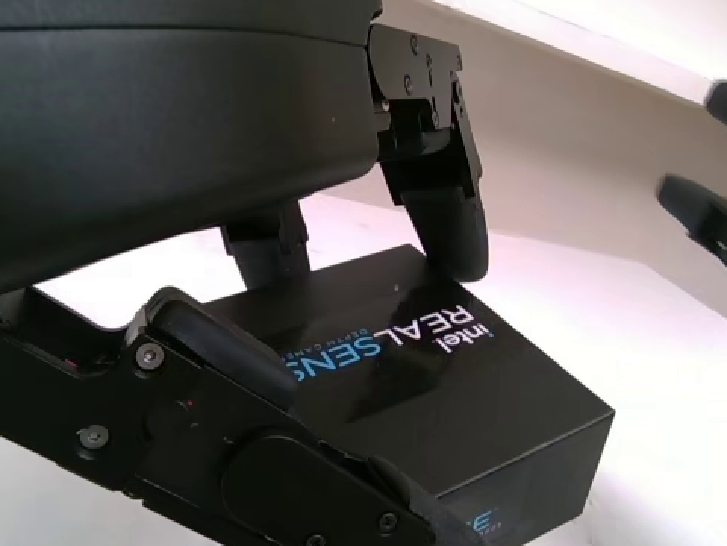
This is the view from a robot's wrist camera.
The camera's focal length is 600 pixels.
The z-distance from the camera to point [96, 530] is 0.208 m.
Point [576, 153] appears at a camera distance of 0.682 m.
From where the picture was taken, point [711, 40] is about 0.644 m away.
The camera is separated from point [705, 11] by 0.622 m.
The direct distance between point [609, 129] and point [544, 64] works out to 0.123 m.
